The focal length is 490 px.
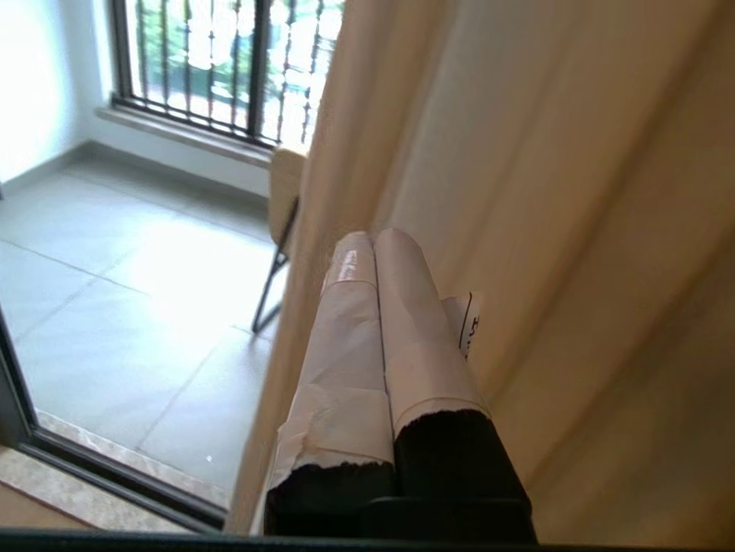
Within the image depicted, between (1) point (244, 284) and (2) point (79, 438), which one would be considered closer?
(2) point (79, 438)

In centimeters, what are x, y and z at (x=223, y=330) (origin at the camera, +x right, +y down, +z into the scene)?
(-55.0, 20.6, 183.7)

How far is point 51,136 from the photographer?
2362 millimetres

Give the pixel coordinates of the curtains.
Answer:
(608,231)

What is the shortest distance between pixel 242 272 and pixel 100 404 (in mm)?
811

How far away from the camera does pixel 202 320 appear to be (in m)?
1.856

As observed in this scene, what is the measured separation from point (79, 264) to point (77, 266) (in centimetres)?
2.0

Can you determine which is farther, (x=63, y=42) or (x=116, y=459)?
(x=63, y=42)

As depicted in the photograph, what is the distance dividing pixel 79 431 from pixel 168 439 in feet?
0.854

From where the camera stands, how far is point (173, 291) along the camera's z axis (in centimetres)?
194.1

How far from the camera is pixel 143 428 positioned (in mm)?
1465

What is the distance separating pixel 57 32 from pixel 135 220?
94.5cm

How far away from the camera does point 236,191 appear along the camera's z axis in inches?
100.29

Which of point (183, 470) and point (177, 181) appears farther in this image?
point (177, 181)

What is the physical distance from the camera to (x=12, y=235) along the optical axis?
1.985m

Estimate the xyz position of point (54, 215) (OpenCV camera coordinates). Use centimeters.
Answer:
(-142.3, -27.6, 213.9)

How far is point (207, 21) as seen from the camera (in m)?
2.230

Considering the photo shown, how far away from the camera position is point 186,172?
2.552 metres
